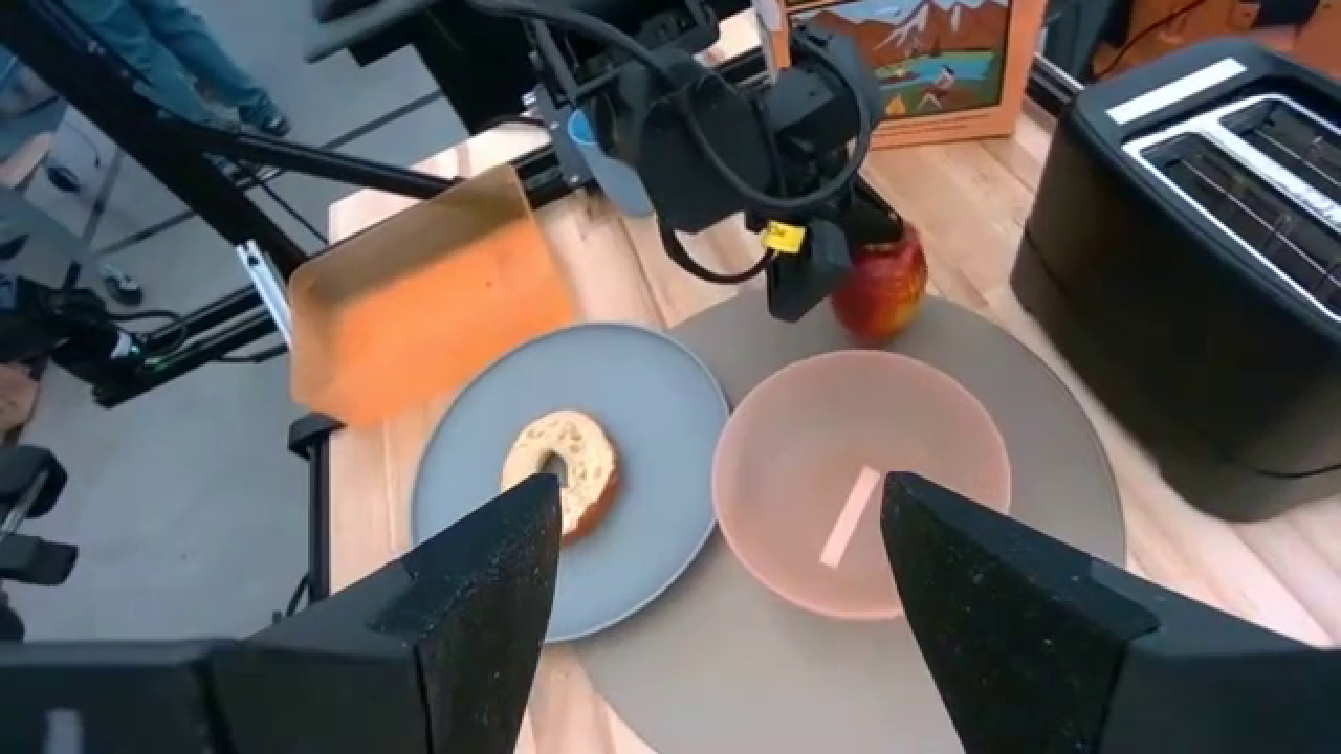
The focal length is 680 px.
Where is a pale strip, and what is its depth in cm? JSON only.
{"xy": [849, 514], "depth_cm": 45.8}
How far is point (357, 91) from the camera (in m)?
2.843
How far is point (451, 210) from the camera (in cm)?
69.7
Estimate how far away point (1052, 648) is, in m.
0.068
